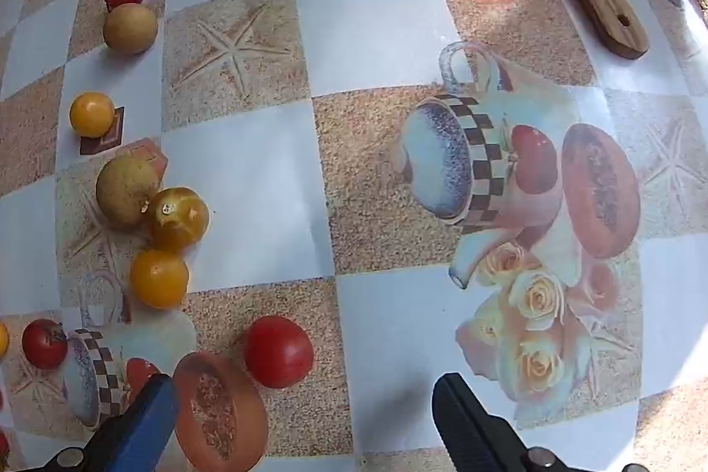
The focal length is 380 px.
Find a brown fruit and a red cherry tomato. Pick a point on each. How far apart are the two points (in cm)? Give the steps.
Brown fruit: at (128, 181), depth ≈ 12.2 cm
Red cherry tomato: at (277, 346), depth ≈ 11.6 cm
Difference across the image ≈ 7.7 cm
Depth difference = 12.2 - 11.6 = 0.6 cm
Straight-line distance = √(difference across the image² + depth difference²) = √(7.7² + 0.6²) = 7.7 cm
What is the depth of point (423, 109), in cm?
12.5
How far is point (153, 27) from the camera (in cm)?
13.2
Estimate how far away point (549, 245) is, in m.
0.118
